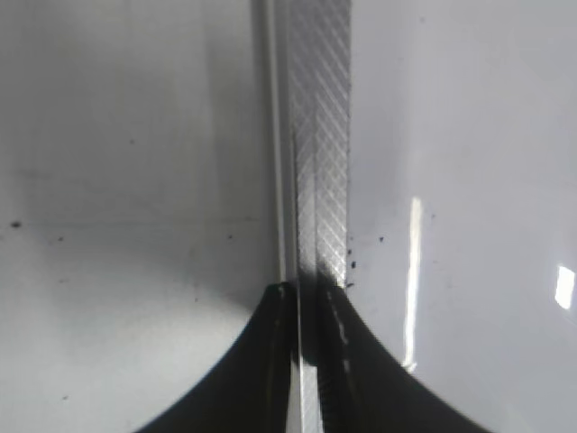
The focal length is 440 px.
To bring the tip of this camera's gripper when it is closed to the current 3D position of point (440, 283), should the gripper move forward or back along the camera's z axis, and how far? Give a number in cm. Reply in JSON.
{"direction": "forward", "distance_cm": 2.3}

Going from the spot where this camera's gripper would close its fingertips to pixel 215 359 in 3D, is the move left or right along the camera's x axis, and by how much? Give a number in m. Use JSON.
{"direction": "left", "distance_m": 0.023}

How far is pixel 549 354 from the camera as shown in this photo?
6.93 inches

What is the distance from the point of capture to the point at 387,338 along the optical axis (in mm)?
143

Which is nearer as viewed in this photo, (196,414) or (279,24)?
(196,414)

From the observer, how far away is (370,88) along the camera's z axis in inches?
4.50

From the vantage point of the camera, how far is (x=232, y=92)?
104 mm

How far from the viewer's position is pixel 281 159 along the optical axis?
111 mm

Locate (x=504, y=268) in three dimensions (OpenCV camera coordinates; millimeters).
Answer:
(73, 23, 151)

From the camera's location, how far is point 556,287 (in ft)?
0.54

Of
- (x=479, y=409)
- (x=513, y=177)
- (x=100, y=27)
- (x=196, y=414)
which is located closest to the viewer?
(x=196, y=414)

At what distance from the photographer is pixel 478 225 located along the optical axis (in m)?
0.14

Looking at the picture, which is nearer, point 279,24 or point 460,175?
point 279,24

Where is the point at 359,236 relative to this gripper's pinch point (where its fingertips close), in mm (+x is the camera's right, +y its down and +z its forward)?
(18, -22, 7)

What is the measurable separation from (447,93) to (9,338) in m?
0.13

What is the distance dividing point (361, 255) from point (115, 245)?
2.63 inches

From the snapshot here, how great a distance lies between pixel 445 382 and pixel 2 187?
0.15 meters

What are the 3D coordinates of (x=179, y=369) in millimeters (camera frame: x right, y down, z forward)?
(-30, 46, 122)

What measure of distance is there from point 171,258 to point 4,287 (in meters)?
0.04

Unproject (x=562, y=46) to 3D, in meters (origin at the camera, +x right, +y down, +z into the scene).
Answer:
(0.080, -0.046, 0.131)

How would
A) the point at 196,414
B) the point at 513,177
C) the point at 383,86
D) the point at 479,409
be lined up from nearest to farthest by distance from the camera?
the point at 196,414 → the point at 383,86 → the point at 513,177 → the point at 479,409

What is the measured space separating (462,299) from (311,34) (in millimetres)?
100

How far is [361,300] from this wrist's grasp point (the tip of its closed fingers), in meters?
0.03

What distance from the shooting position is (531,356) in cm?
17.2

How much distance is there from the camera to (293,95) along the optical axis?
10.3cm

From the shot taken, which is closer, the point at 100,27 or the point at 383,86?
the point at 100,27

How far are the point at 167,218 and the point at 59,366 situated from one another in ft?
0.15
